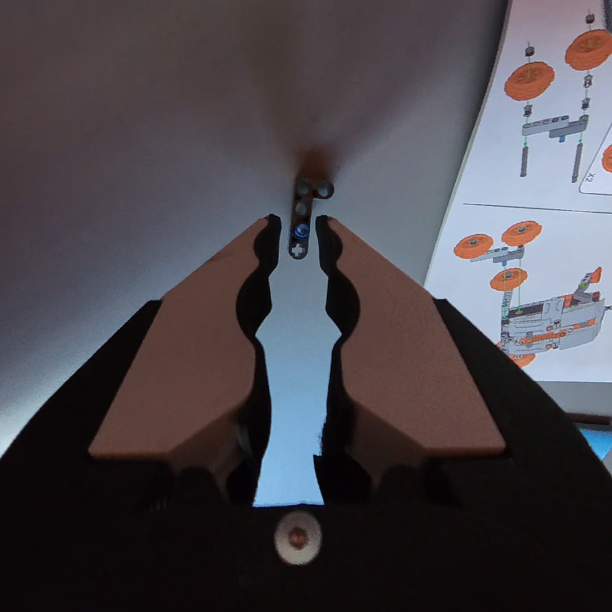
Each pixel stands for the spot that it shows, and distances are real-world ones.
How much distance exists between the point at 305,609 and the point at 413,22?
0.156 meters

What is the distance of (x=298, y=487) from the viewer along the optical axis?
0.272 meters

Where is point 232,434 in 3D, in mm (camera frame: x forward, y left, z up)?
(72, 12, -21)

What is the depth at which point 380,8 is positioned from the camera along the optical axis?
0.405 feet

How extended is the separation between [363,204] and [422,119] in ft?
0.130

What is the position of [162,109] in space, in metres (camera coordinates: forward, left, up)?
(0.137, 0.051, 0.071)

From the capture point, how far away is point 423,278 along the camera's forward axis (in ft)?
0.618

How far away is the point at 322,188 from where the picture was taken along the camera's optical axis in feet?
0.504

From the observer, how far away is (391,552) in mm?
53

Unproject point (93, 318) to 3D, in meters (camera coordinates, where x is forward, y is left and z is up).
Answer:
(0.187, 0.096, -0.004)

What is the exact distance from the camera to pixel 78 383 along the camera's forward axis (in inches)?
3.05

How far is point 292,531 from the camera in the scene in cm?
5.6

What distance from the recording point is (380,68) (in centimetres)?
13.4

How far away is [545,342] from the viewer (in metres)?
0.215

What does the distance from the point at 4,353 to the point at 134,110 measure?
0.438ft
